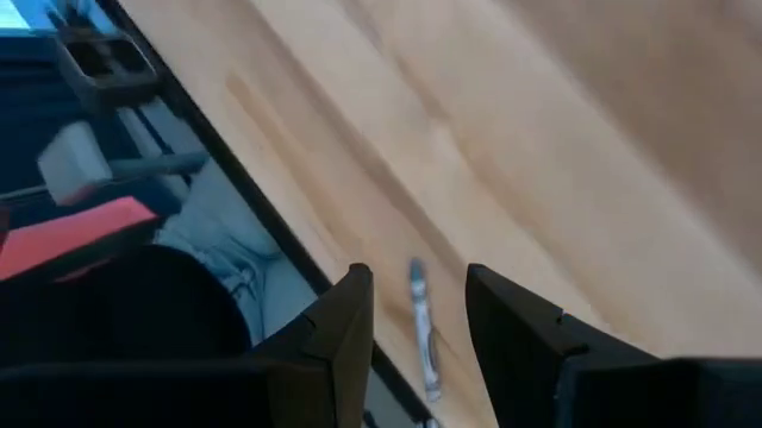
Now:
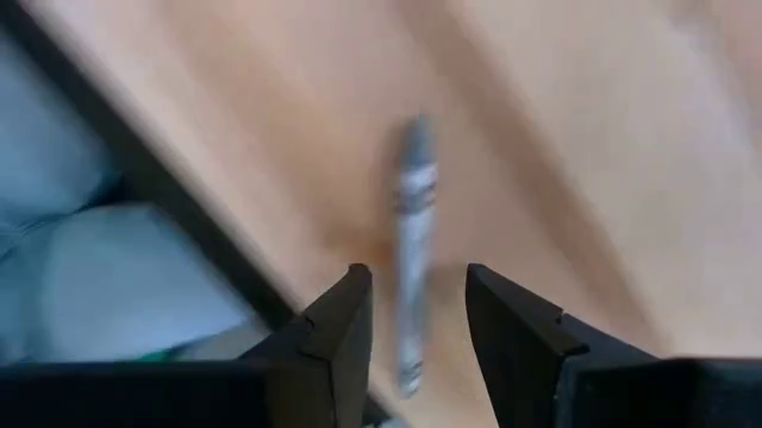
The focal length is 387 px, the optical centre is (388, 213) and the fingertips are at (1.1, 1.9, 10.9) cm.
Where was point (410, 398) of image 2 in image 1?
[436, 401]
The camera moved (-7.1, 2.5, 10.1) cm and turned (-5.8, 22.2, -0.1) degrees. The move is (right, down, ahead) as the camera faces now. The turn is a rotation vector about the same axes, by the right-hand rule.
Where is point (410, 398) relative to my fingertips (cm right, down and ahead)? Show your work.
In image 1: (436, 401)
Lens distortion: small
Corrected for the turn = (436, 401) rotated by (5.8, -22.2, 0.1) degrees = (284, 359)
Parallax in x = 284 - 410 = -126 px
Pixels from centre = 284 - 388 = -104 px
Depth = (focal length · move right - pixels from centre · move ahead) / parallax = (387 · (-7.1) - (-104) · 10.1) / (-126) = (-2747.7 - (-1050.4)) / (-126) = -1697.3 / (-126) = 13.5 cm
Right of the camera = (x - centre x) · depth / focal length = (410 - 388) · 13.5 / 387 = 0.8 cm
Down from the camera = (y - centre y) · depth / focal length = (398 - 213) · 13.5 / 387 = 6.5 cm
From the fingertips = (right, down, depth) - fingertips = (0.8, 6.5, 13.5) - (1.1, 1.9, 10.9) = (-0.3, 4.6, 2.6) cm
Would the fingertips close on that exact spot? no
